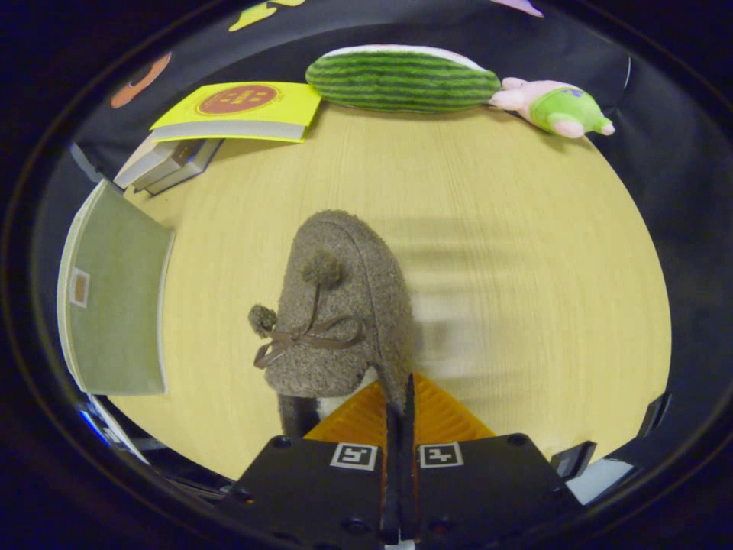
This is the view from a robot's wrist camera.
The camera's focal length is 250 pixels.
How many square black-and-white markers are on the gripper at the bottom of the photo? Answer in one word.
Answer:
Two
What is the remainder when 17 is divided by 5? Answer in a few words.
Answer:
The remainder is 2
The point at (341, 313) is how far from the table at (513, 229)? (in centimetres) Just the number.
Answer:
20.8
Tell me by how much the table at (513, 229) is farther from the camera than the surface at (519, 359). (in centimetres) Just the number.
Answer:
4.0
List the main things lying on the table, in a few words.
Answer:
Fuzzy grey-brown item with a bow, striped green plush, pink and green soft toy, books, greenish box-like object
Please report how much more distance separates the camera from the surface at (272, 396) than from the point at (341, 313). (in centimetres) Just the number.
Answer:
7.9
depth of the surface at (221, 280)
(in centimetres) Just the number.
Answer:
25.0
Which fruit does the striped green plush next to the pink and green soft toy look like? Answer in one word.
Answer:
Watermelon
